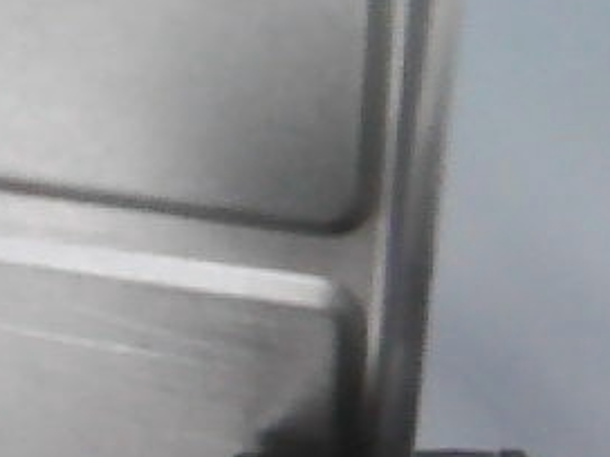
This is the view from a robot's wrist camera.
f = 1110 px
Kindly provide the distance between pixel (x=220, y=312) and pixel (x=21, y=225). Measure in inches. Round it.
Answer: 1 inch
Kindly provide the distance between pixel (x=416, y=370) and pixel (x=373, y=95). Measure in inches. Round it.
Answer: 1 inch
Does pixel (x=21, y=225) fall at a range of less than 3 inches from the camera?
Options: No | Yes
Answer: No
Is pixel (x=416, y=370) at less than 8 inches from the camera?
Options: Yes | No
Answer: Yes
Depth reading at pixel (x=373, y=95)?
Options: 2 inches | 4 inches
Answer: 4 inches
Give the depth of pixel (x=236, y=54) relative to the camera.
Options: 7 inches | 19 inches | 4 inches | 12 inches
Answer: 4 inches
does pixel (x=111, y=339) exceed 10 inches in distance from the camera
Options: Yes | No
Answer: No
